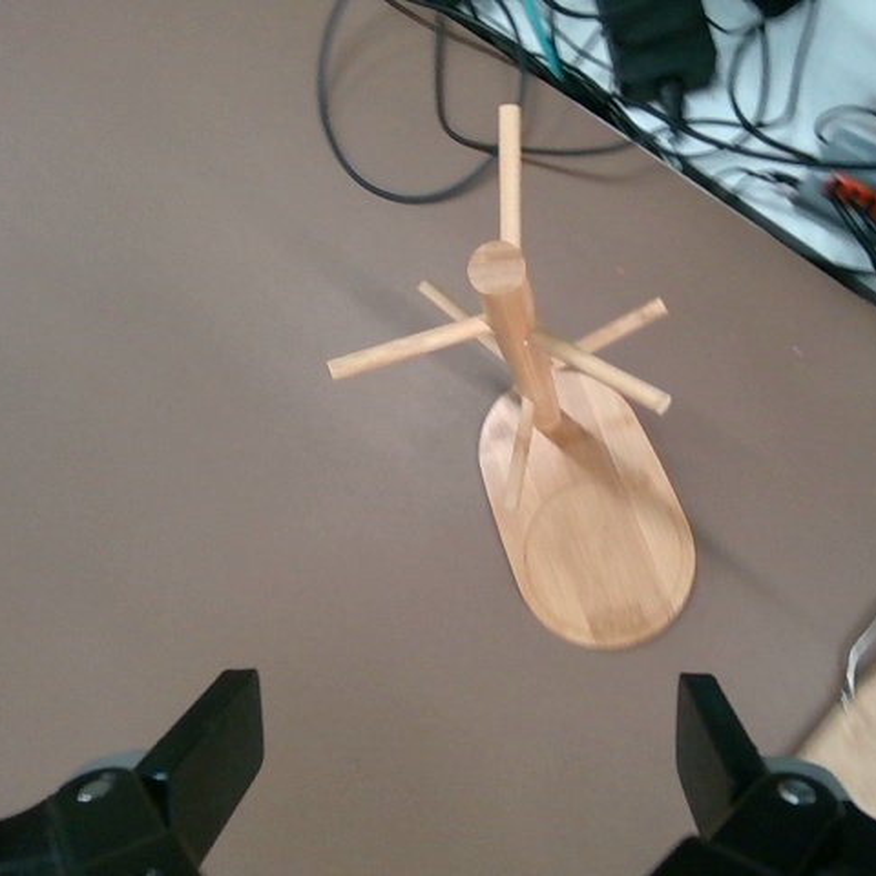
Operator: Distance between end-effector fingertips and the wooden peg rack at (553, 466)?
Robot: 0.395 m
